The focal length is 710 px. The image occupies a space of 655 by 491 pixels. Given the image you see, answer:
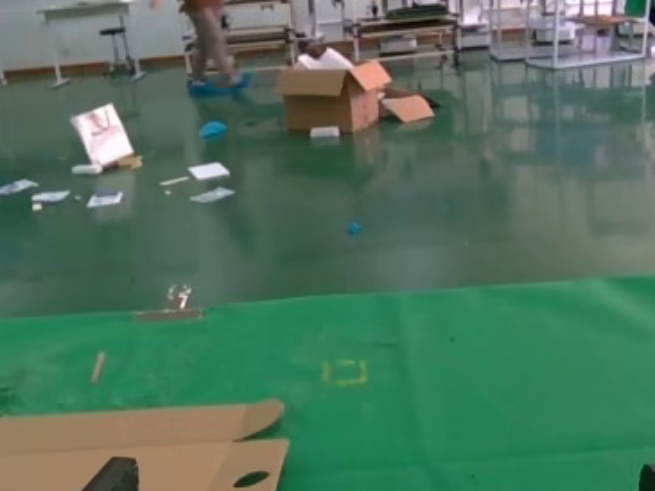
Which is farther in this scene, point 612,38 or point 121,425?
point 612,38

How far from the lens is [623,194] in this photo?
3.18 meters

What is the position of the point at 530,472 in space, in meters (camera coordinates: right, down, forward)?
(0.142, 0.158, 0.504)

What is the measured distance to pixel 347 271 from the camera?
2633 mm

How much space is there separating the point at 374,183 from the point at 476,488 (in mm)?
3067

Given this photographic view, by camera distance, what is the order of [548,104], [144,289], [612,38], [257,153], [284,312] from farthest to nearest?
[612,38], [548,104], [257,153], [144,289], [284,312]

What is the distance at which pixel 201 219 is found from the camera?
3223 mm

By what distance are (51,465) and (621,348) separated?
48.1 centimetres

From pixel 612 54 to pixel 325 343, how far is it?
6261 millimetres

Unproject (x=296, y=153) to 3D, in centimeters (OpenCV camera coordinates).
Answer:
(-17.8, -54.7, 411.5)

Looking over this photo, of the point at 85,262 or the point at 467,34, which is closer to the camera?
the point at 85,262

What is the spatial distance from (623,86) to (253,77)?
304.1cm

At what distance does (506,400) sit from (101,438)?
1.074ft

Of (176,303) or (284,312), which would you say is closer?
(284,312)

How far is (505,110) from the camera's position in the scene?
4703 millimetres

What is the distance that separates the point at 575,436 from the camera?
1.746 ft

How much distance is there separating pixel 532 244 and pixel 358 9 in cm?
428.0

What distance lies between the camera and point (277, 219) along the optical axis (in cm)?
316.6

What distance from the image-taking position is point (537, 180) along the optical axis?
3423 millimetres

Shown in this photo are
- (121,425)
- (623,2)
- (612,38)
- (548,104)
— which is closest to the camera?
(121,425)

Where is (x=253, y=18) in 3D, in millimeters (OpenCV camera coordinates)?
(-679, -2098, 6350)

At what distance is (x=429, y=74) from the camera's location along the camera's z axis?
5872 mm

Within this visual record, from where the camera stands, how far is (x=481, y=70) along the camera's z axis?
5947 mm
